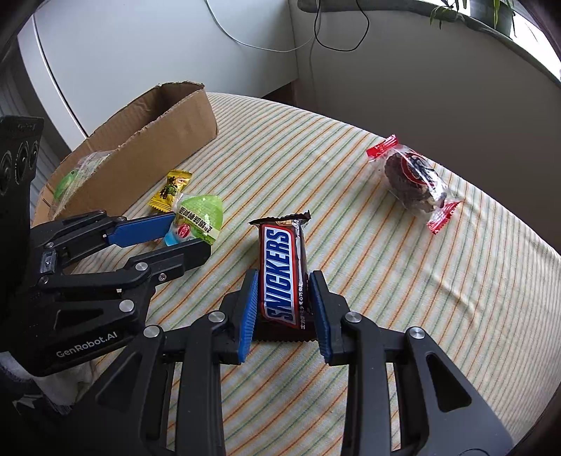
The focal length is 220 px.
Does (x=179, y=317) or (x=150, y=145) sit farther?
(x=150, y=145)

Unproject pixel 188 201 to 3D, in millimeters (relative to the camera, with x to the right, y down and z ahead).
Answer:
(-69, -15, 150)

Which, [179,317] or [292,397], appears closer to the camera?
[292,397]

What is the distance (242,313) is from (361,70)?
2.007 ft

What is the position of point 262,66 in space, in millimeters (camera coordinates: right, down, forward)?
(-52, -431, 489)

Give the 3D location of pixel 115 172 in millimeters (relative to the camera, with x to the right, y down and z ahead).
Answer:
(-150, -44, 148)

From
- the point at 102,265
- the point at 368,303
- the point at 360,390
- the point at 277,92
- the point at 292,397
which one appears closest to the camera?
the point at 360,390

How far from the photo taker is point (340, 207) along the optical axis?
153 millimetres

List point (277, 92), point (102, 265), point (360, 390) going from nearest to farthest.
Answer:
point (360, 390), point (102, 265), point (277, 92)

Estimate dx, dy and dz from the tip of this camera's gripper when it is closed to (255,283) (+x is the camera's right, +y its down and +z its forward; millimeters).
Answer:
(-14, -5, -22)

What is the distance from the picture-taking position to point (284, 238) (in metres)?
0.126

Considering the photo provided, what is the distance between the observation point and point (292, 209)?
15.8cm

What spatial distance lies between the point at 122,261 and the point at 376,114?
2.114 ft

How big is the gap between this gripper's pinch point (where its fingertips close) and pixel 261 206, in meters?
0.061

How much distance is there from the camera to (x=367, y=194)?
15.6 centimetres

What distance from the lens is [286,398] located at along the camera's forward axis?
89 mm

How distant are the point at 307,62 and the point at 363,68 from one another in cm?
18.5

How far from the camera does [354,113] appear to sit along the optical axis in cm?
56.5

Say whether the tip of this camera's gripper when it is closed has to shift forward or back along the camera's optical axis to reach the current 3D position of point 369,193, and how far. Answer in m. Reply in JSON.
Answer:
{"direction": "forward", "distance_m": 0.027}

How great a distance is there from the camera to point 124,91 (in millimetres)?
274

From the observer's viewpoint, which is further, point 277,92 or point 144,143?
point 277,92

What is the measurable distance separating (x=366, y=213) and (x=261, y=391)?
0.442ft

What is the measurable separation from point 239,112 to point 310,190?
0.544ft

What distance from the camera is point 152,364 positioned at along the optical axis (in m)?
0.048

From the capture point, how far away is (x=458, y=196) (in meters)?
0.141

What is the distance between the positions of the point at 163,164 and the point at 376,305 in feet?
0.725

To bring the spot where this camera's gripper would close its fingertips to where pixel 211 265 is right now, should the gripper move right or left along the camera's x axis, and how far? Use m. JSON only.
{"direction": "left", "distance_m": 0.049}
